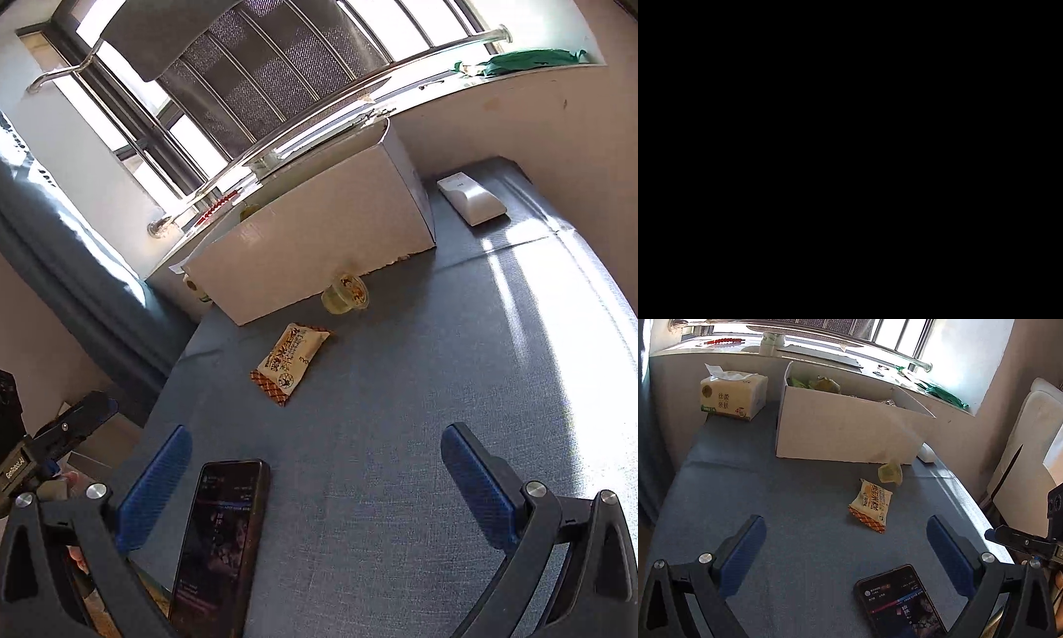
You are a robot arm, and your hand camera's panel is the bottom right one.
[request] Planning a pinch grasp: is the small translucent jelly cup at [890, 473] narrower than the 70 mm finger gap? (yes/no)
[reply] Yes.
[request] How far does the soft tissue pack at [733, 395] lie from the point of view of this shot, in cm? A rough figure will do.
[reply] 32 cm.
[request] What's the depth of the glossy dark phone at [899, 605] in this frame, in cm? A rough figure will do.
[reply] 16 cm.
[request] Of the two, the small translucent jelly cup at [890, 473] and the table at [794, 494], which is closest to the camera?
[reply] The table.
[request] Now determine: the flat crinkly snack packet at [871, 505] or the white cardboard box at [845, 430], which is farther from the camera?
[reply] The white cardboard box.
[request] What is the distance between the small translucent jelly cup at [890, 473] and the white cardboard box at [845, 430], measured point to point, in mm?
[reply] 105 mm.
